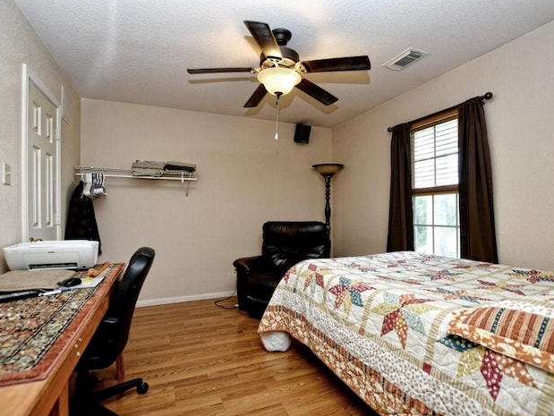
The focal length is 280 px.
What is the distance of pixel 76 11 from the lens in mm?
1897

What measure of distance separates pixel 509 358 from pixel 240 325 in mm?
2398

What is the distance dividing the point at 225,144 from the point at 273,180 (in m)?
0.85

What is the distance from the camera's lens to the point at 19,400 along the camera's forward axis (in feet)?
1.90

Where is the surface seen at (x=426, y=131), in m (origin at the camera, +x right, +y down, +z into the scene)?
(1.61, -0.82, 3.02)

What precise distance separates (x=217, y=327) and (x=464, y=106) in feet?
10.2

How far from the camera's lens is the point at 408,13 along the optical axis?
190 centimetres

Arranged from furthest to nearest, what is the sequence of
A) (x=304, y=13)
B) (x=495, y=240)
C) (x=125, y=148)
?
(x=125, y=148) > (x=495, y=240) > (x=304, y=13)

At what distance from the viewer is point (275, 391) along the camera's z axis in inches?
71.3

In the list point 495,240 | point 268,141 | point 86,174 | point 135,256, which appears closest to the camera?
point 135,256

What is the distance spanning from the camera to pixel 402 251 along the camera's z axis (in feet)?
9.33

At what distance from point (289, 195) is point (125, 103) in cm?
245

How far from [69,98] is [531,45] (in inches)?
160

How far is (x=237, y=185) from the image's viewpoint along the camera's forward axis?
13.1ft

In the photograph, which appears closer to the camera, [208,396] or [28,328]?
[28,328]

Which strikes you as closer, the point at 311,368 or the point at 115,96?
the point at 311,368

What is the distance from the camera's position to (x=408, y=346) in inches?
47.6

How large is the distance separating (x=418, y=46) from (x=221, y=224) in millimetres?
2945

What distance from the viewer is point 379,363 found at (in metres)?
1.35

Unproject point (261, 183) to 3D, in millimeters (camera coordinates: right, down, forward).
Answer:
(-221, -353, 4122)

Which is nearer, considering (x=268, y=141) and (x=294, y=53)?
(x=294, y=53)

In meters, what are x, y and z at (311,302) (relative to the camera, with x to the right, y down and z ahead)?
(0.24, 0.66, 1.94)

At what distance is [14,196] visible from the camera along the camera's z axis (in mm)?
1776
